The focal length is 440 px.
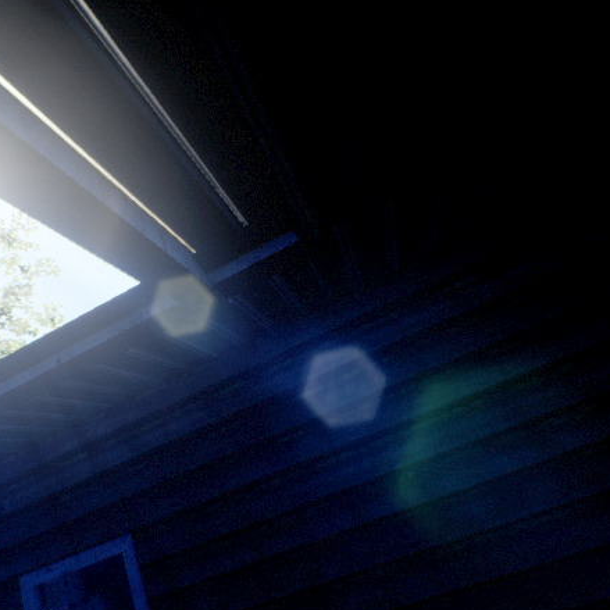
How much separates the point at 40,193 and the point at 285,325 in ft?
6.99

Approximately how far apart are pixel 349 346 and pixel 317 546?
1278 millimetres

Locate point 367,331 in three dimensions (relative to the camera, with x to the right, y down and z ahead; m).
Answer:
(0.40, 0.19, 3.01)

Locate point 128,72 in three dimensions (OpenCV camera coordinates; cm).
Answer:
(-45, -58, 112)

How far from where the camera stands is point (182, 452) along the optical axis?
304cm

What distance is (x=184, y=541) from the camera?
9.34 ft

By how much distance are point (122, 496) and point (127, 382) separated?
874 millimetres

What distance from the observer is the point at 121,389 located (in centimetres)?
303

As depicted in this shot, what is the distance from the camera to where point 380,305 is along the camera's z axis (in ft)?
10.00

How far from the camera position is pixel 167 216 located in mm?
1642

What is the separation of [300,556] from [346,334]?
1446 mm

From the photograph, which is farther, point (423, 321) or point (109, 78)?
point (423, 321)

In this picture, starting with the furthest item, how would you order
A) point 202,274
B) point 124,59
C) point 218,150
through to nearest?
point 202,274 > point 218,150 > point 124,59

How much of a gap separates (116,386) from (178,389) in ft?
1.49

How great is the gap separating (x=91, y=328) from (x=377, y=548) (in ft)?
6.76

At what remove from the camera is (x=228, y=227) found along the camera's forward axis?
6.12ft

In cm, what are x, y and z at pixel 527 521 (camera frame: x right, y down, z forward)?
(120, 119, 251)

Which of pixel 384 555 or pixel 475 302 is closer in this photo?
pixel 384 555

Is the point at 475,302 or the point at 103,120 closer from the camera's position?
the point at 103,120

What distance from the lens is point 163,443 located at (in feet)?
10.1

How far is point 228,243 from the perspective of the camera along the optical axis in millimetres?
1915

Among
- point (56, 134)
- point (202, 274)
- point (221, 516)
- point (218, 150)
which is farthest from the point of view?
point (221, 516)

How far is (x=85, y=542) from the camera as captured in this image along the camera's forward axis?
9.81 ft
